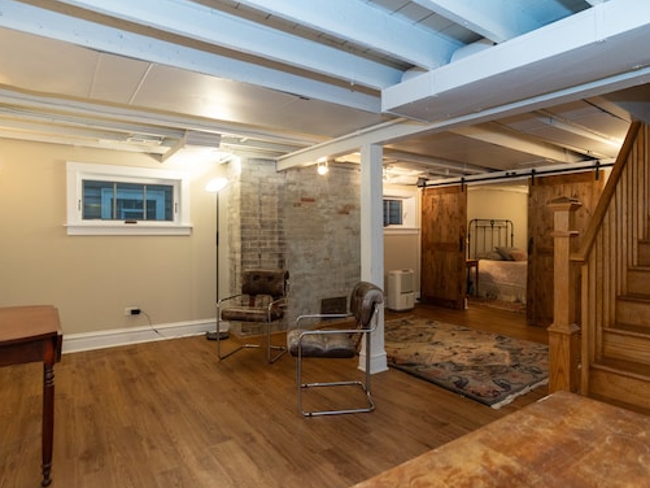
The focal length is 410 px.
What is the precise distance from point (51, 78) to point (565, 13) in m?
2.78

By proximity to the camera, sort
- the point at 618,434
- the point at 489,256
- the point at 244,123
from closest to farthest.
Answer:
the point at 618,434, the point at 244,123, the point at 489,256

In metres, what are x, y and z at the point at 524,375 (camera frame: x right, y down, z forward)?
(1.76, 1.16, 3.51)

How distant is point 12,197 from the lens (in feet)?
14.0

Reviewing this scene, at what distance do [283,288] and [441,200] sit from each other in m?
3.53

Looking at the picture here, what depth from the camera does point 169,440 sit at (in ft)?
8.72

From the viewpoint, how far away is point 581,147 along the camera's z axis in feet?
13.7

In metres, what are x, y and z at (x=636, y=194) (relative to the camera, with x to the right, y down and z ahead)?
(2.27, -0.36, 2.82)

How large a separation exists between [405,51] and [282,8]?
70 centimetres

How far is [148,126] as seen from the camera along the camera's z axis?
12.3ft

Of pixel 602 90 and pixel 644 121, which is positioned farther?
pixel 644 121

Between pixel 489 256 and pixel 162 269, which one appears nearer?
pixel 162 269

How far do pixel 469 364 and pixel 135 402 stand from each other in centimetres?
287

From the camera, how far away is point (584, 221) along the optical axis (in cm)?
484

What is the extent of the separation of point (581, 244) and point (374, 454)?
1829mm

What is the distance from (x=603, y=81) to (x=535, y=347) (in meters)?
3.18

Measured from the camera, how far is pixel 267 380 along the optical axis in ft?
11.9

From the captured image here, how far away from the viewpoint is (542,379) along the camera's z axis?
11.2ft

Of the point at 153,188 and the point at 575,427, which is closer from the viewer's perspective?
the point at 575,427

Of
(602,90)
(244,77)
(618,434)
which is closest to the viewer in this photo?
(618,434)

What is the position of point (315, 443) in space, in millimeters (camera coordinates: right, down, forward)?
(-49, 1227, 2571)

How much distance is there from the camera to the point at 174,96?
2.72 metres

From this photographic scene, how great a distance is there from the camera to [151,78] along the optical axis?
7.97 ft
